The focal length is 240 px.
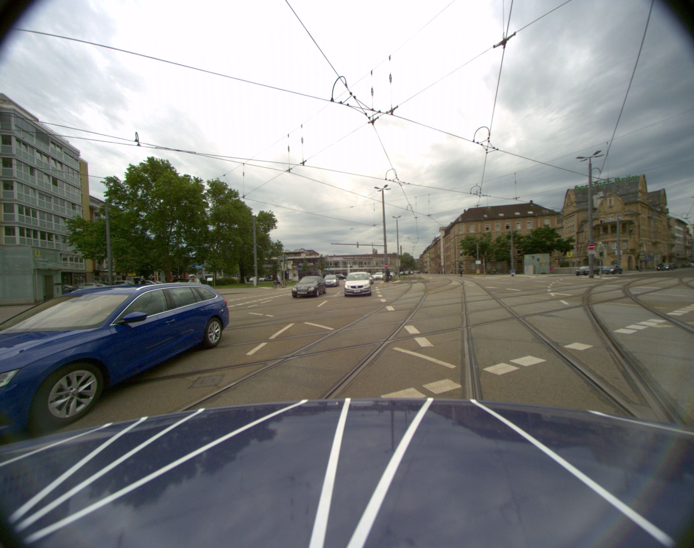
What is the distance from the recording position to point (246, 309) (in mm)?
12364

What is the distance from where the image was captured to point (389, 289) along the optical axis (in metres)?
20.2

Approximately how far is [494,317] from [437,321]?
193cm

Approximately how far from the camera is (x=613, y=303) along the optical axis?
957 cm

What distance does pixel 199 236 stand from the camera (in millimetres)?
38126

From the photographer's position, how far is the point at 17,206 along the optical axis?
29202 millimetres

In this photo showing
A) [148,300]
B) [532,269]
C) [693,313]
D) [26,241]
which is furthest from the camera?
[532,269]

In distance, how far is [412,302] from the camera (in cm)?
1212

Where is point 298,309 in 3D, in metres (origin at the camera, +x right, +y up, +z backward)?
(-2.38, -1.56, -11.58)

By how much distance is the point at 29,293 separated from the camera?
1799 centimetres

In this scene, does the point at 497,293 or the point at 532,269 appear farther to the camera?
the point at 532,269

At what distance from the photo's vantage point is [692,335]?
18.1ft

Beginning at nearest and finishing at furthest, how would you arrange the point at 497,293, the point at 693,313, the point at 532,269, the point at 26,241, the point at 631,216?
the point at 693,313
the point at 497,293
the point at 26,241
the point at 532,269
the point at 631,216

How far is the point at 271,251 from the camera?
58153mm

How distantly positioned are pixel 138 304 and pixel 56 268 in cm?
2643

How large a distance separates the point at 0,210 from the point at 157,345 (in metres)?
46.0

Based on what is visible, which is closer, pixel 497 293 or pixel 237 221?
pixel 497 293

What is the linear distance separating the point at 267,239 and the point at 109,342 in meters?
50.4

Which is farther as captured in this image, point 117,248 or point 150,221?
point 150,221

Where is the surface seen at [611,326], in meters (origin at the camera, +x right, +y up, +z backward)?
(6.80, -1.29, -6.30)

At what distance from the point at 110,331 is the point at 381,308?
29.1 ft

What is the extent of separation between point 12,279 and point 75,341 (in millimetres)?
25566

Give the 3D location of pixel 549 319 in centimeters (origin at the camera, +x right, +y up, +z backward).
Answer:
(606, -128, -735)
